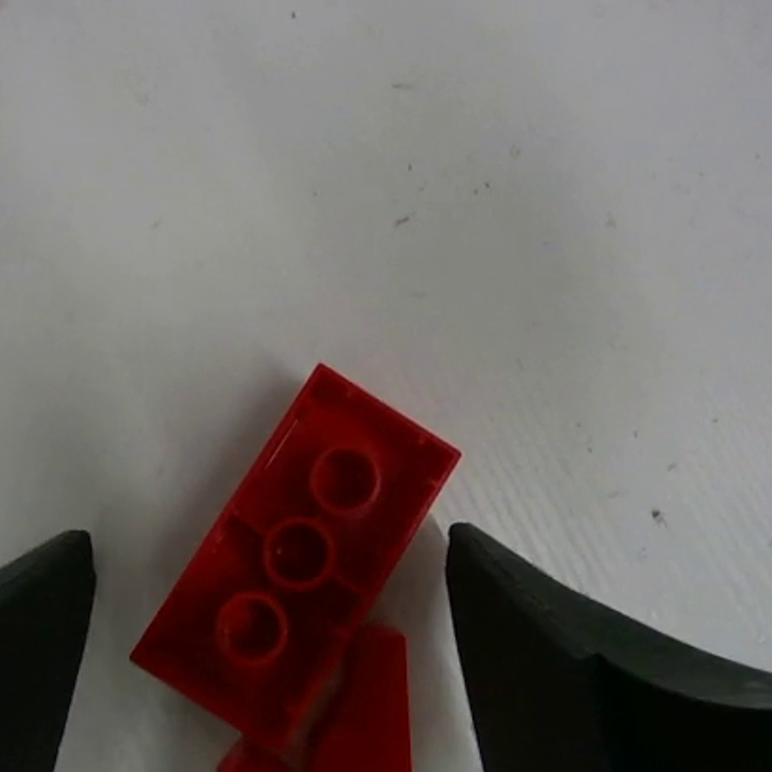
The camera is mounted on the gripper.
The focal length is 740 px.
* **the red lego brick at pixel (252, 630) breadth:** 3.1 cm
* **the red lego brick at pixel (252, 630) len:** 6.3 cm
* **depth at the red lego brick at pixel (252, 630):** 13.2 cm
